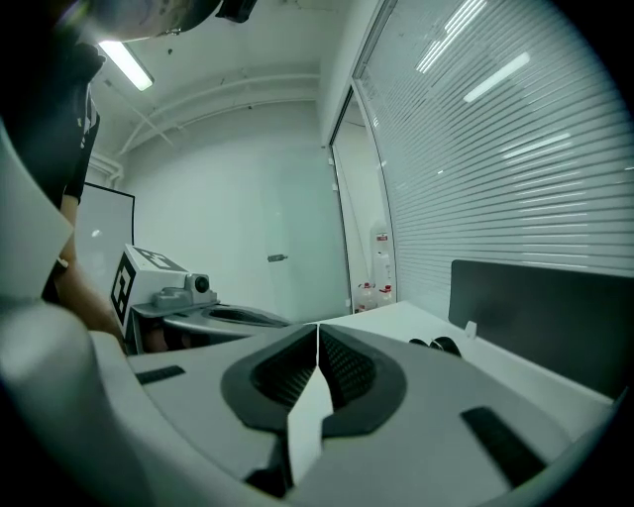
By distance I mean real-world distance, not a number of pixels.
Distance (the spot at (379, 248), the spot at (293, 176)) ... 1.3m
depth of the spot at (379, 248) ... 1.8m
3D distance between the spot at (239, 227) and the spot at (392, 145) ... 1.6m
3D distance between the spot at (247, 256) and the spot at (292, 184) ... 0.9m
